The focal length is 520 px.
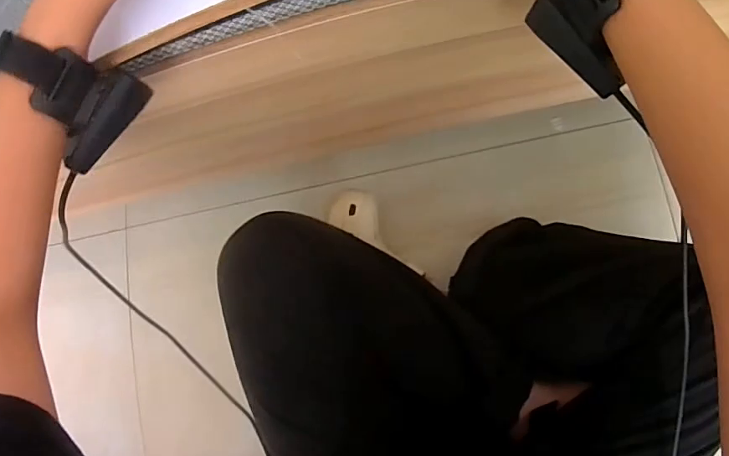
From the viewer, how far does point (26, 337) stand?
235mm

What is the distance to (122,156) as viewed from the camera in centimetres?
48.8

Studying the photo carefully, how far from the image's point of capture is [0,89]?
0.207 m

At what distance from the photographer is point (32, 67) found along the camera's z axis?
0.214 meters

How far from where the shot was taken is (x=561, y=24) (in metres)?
0.262

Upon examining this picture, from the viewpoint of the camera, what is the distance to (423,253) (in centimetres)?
72.2

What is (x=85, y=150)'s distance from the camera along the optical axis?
277mm

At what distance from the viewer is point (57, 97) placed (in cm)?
22.9

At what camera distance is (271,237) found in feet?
1.547

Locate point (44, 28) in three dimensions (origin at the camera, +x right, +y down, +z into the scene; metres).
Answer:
(-0.168, -0.103, 0.218)

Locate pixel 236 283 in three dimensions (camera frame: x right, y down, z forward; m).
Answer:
(-0.120, 0.053, 0.472)
